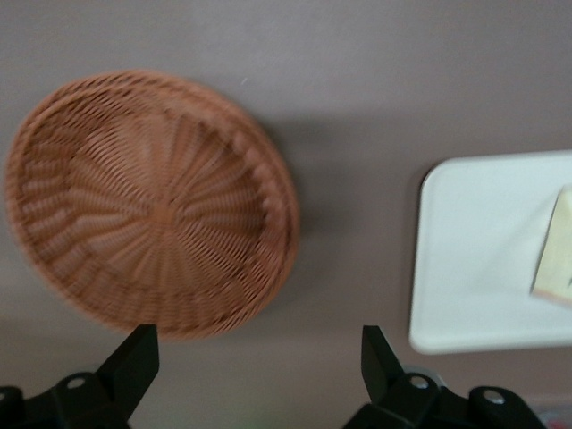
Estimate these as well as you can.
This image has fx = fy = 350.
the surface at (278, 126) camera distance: 36.6 cm
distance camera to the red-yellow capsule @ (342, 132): red-yellow capsule not found
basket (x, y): (147, 206)
